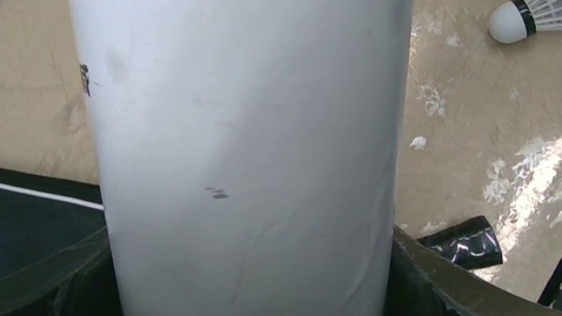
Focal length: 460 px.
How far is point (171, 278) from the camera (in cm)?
7.9
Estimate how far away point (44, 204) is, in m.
0.308
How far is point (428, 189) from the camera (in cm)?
29.7
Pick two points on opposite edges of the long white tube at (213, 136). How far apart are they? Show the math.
True span ≈ 5.4 cm
Endpoints: (94, 136), (396, 136)
Span in pixels = 396 − 94 = 302 px
